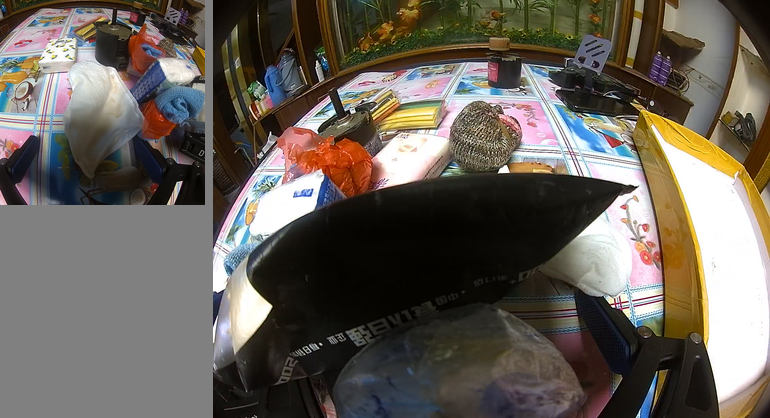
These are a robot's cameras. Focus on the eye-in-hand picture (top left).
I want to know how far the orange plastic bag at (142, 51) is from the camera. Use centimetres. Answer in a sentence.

The scene depth at the orange plastic bag at (142, 51) is 10.9 cm.

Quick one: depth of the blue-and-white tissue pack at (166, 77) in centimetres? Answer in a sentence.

The camera is separated from the blue-and-white tissue pack at (166, 77) by 7.5 cm.

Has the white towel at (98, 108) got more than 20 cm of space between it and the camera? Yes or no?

No

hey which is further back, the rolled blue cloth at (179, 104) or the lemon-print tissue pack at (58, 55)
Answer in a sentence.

Between the rolled blue cloth at (179, 104) and the lemon-print tissue pack at (58, 55), the one lying at greater depth is the lemon-print tissue pack.

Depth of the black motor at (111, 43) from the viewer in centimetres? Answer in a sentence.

Measured from the camera, the black motor at (111, 43) is 13.6 cm away.

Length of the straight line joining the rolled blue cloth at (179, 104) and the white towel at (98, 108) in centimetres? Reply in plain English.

Straight-line distance, the rolled blue cloth at (179, 104) to the white towel at (98, 108): 7.3 cm.

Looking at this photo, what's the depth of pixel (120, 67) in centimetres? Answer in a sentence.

By my estimate, pixel (120, 67) is 16.8 cm from the camera.

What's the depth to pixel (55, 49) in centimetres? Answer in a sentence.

From the lens, pixel (55, 49) is about 14.8 cm away.

